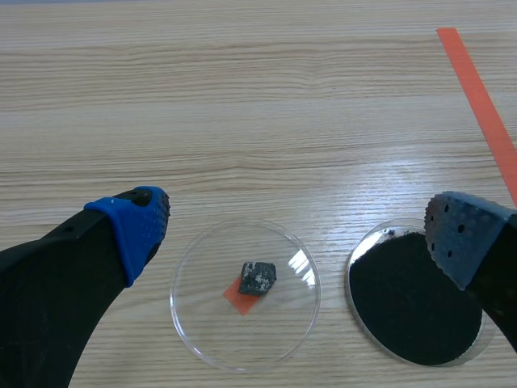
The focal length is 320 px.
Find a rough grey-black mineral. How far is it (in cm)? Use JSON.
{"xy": [257, 275], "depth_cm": 18.3}
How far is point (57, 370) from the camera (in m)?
0.067
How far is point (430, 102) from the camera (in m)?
0.268
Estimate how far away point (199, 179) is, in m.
0.236
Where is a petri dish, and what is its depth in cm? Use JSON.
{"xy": [254, 341], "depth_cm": 18.4}
